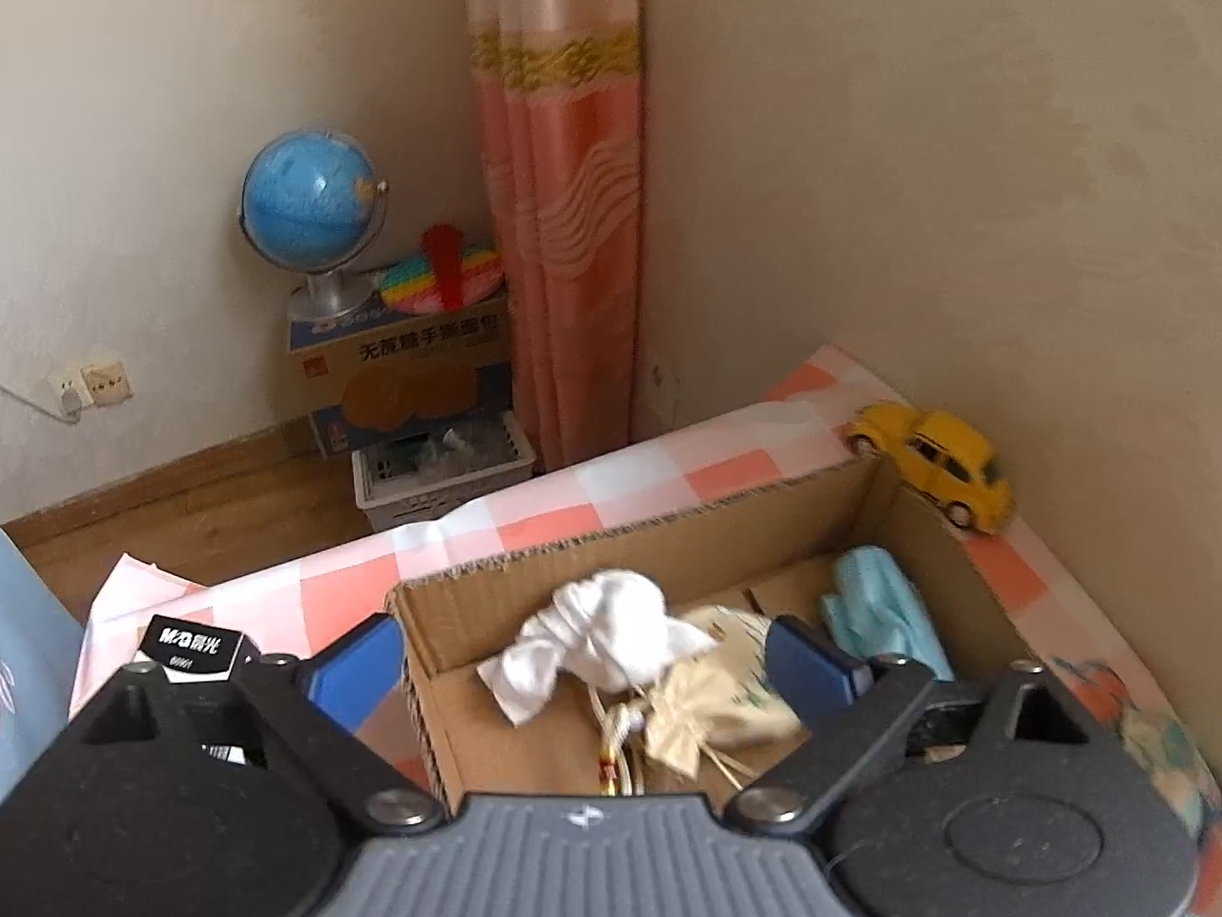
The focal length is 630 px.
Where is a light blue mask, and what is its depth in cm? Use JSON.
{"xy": [887, 608], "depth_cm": 24.5}
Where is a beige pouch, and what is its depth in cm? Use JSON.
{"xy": [719, 709], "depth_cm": 23.1}
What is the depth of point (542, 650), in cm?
23.6
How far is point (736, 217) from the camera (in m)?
0.549
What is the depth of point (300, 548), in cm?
102.3
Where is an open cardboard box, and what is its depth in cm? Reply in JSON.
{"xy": [634, 536], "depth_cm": 24.9}
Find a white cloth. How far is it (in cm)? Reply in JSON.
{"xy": [597, 646], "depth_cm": 22.3}
